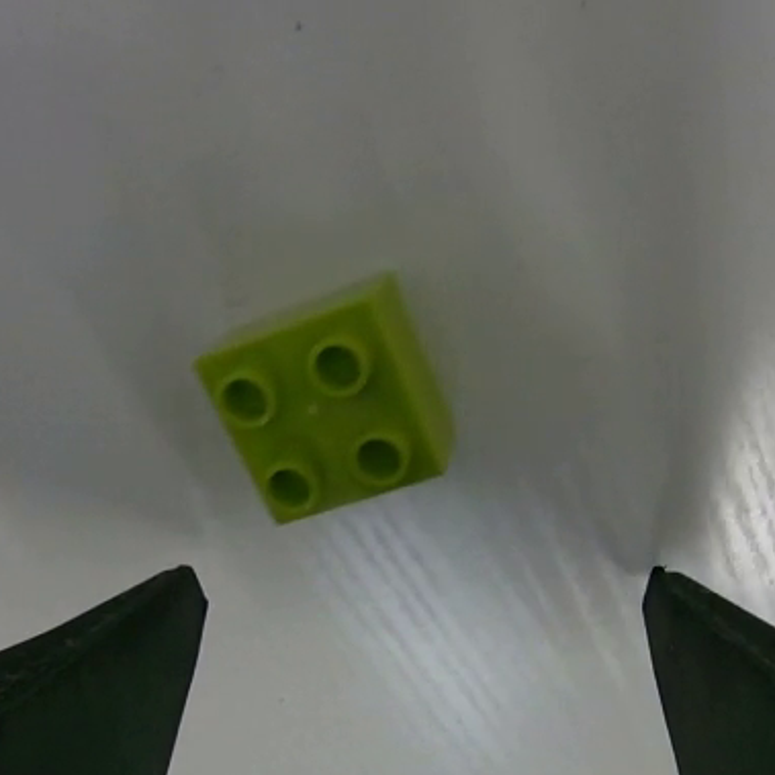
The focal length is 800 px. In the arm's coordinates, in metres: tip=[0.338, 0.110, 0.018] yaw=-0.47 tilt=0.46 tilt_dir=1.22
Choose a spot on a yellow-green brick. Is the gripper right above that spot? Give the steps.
Yellow-green brick: pixel (328, 399)
Going straight down, the gripper lands at: (425, 554)
Error right in the image ≈ -0.012 m
Error up in the image ≈ 0.040 m
Image right, in the arm's axes = (cos(yaw), sin(yaw)) = (cos(-0.47), sin(-0.47)) = (0.892, -0.453)
Image up, in the arm's axes = (-sin(yaw), cos(yaw)) = (0.453, 0.892)
Move = error right · image right + error up · image up = -0.012 · (0.892, -0.453) + 0.040 · (0.453, 0.892) = (0.007, 0.041) m
Goal = tip + move = (0.338, 0.110) + (0.007, 0.041) = (0.345, 0.151) m
Length of the move = √(0.007² + 0.041²) = 0.042 m
Lined up (within 0.02 m)? 0.042 ≥ 0.02, so no
